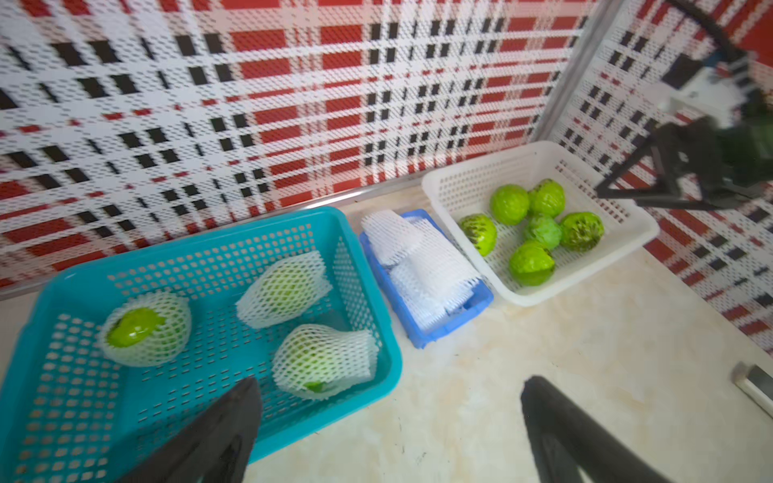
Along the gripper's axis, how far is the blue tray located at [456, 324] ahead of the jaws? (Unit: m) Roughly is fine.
Around 0.22 m to go.
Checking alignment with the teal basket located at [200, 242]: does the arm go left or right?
Left, no doubt.
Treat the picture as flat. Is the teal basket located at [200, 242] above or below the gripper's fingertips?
The teal basket located at [200, 242] appears above the gripper's fingertips in the picture.
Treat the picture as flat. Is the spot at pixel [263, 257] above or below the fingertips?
In the picture, the spot at pixel [263, 257] is above the fingertips.
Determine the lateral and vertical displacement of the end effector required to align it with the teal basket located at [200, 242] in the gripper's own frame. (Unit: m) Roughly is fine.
Aligning the claw with the teal basket located at [200, 242] in the tool frame takes 0.25 m to the left and 0.08 m down.
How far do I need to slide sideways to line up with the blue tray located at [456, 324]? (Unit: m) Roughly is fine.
Roughly 0.09 m to the right for the blue tray located at [456, 324].
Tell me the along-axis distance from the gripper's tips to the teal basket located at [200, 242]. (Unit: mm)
About 255 mm along the axis.
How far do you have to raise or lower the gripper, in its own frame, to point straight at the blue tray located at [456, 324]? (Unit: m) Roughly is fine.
In the gripper's frame, the vertical correction needed to align with the blue tray located at [456, 324] is 0.18 m down.
